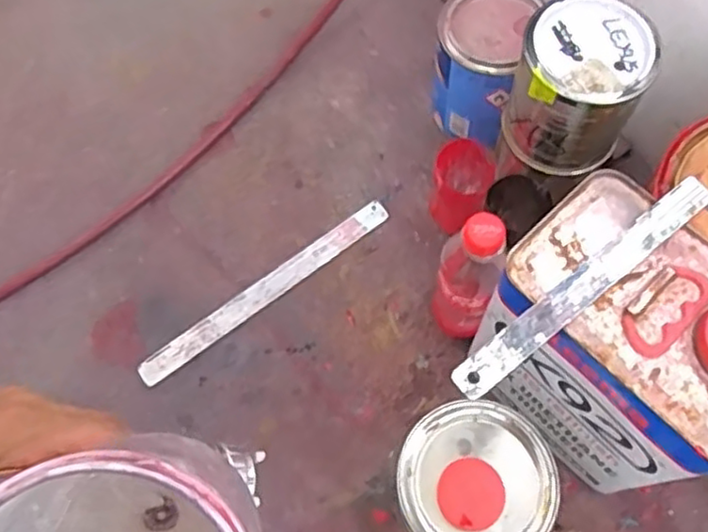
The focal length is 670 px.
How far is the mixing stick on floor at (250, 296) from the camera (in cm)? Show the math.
Edge pixels: (140, 378), (383, 206)
Real size ≈ 29.6 cm
Size in the image = √((383 − 140)² + (378 − 206)²) = 298 px
Depth = focal length × real size ÷ size in the image = 670 × 29.6 ÷ 298 = 66.6 cm
